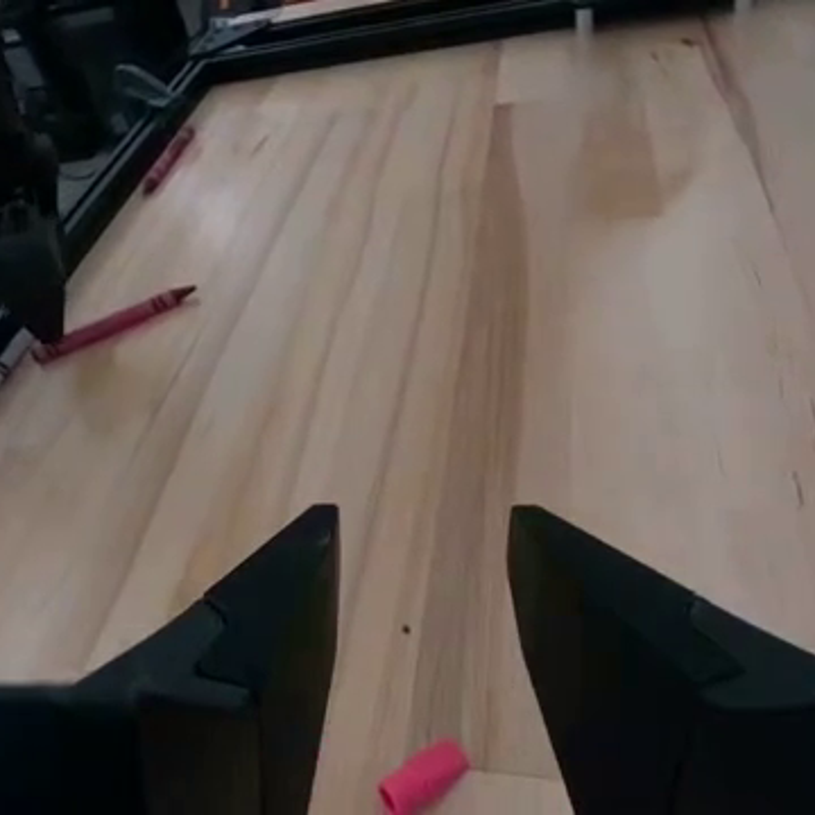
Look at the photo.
- Turning the picture a quarter turn clockwise, is the pink-red crayon at (127, 318) then above or below the pink stub at (435, 768)?
= above
- If the pink stub at (435, 768) were pushed directly away from the pink-red crayon at (127, 318), would it move to the left or right in the image?
= right
- If the two were slid sideways, each keeping its distance from the camera, until they overlapped in the picture, which of the pink stub at (435, 768) or the pink-red crayon at (127, 318) would be partly hidden?
= the pink-red crayon
- Which statement about distance from the camera is false: the pink stub at (435, 768) is nearer or the pink-red crayon at (127, 318) is nearer?
= the pink-red crayon is nearer
- Would the pink-red crayon at (127, 318) have a bigger row number than the pink stub at (435, 768) in an image array where row 0 is the top?
= no
